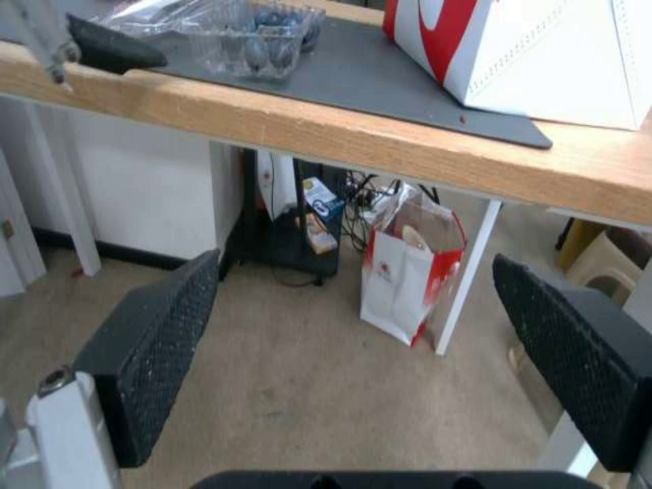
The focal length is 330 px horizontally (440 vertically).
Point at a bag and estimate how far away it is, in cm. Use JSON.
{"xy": [399, 279], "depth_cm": 107.3}
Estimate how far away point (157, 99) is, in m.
0.252
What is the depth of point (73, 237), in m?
1.120
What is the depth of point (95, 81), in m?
0.251
